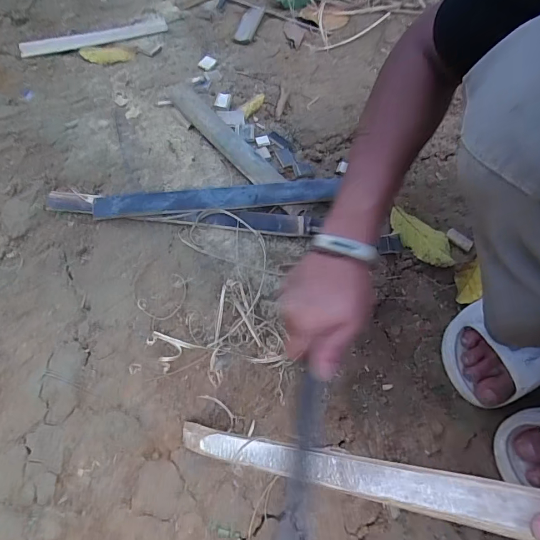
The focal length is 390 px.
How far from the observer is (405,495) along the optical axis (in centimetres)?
27.8

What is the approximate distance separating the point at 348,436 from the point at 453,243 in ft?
1.016

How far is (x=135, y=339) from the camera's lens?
0.488 metres

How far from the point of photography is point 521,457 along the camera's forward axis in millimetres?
469

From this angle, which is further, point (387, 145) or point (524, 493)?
point (387, 145)

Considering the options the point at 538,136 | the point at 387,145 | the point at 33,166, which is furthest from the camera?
the point at 33,166

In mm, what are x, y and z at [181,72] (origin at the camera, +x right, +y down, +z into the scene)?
(-161, -359, 681)

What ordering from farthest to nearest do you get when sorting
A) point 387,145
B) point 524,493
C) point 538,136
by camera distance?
point 387,145 > point 524,493 > point 538,136

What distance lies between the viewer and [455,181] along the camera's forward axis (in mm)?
614

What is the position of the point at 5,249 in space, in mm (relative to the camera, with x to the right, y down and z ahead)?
(-378, -30, 536)

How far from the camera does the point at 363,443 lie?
0.485 m

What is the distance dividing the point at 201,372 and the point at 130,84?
52.4 centimetres

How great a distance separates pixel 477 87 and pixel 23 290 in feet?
1.822

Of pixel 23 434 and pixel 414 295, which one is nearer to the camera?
pixel 23 434

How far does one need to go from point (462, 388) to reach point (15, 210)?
657 mm

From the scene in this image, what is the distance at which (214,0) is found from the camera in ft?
2.574

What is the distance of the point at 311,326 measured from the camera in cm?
36.5

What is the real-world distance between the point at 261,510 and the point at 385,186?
380 millimetres

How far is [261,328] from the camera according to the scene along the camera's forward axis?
50.4 centimetres

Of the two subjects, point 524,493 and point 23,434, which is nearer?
point 524,493

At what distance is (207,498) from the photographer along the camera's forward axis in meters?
0.449

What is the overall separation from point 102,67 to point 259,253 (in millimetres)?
483

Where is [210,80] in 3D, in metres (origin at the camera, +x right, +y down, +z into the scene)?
(-0.107, -0.338, 0.671)
